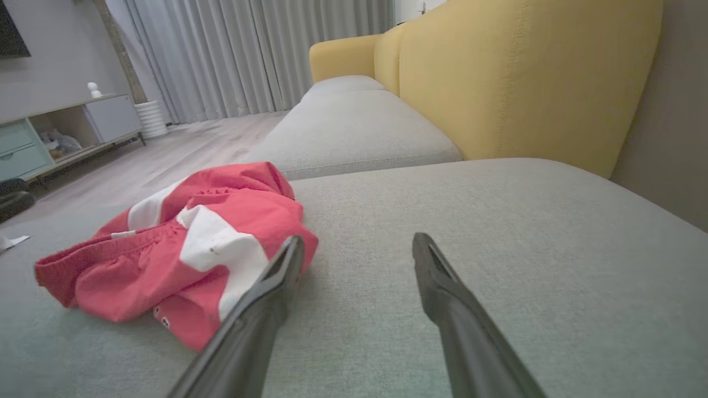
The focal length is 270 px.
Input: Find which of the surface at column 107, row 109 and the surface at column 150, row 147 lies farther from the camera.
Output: The surface at column 150, row 147
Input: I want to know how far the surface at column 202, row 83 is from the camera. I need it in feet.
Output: ~10.8 ft
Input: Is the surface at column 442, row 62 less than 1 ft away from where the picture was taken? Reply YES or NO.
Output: NO
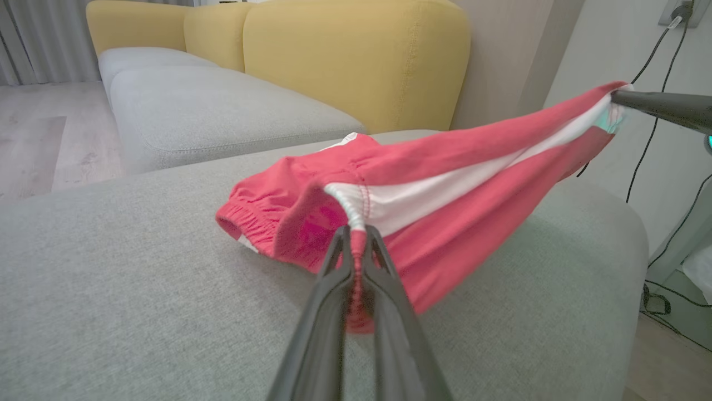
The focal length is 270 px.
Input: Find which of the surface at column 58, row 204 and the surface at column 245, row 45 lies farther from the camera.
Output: The surface at column 245, row 45
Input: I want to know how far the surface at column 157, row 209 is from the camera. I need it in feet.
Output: ~0.8 ft
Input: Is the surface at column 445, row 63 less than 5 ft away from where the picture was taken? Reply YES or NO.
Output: YES
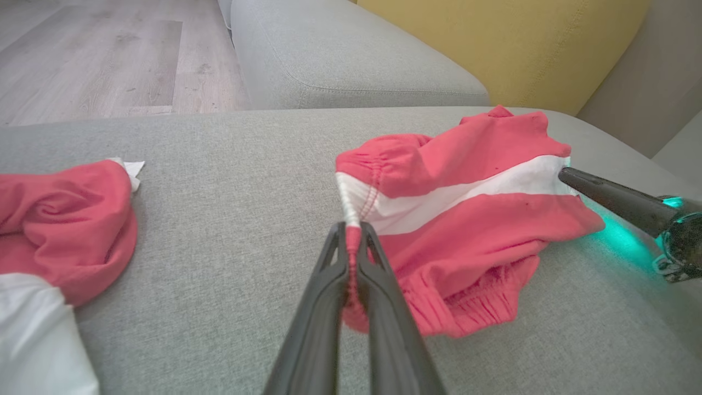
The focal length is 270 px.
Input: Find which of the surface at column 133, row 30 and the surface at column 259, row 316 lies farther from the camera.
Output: The surface at column 133, row 30
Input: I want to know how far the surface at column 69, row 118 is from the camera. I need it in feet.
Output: ~2.7 ft
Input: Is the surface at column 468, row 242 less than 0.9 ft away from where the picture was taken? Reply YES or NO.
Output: YES
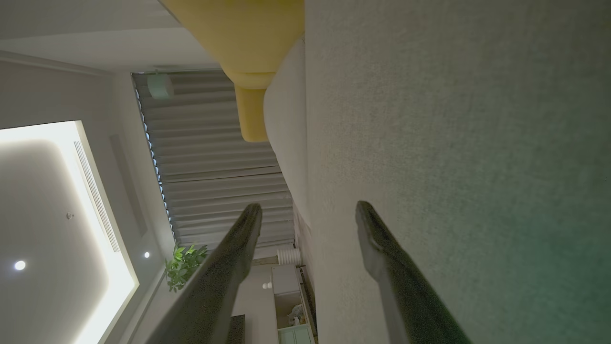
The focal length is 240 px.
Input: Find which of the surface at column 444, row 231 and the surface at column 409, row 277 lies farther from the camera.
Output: The surface at column 444, row 231
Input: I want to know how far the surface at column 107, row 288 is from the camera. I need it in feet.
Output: ~8.4 ft
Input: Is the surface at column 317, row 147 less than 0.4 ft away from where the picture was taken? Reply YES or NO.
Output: NO
